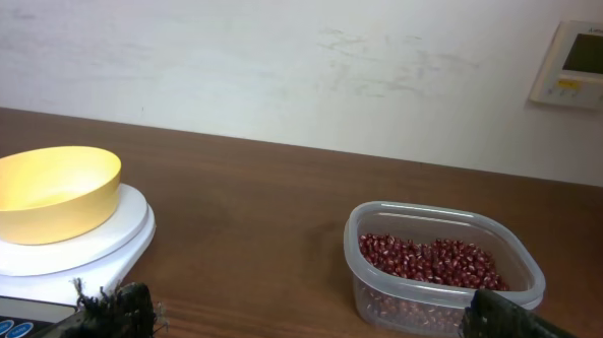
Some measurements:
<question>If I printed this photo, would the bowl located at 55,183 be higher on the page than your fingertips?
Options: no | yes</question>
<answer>yes</answer>
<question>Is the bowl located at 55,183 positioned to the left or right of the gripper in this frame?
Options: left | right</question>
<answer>left</answer>
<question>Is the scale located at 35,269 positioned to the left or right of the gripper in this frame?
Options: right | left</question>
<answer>left</answer>
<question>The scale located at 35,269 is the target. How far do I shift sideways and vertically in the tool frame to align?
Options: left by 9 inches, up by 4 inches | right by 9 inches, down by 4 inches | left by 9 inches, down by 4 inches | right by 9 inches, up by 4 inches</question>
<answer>left by 9 inches, down by 4 inches</answer>
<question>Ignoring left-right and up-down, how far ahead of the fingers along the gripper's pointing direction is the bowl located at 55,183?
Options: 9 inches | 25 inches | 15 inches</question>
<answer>9 inches</answer>
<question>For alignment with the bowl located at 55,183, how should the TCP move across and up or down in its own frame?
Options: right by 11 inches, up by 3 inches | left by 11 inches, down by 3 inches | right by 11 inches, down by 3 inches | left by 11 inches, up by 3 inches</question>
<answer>left by 11 inches, down by 3 inches</answer>
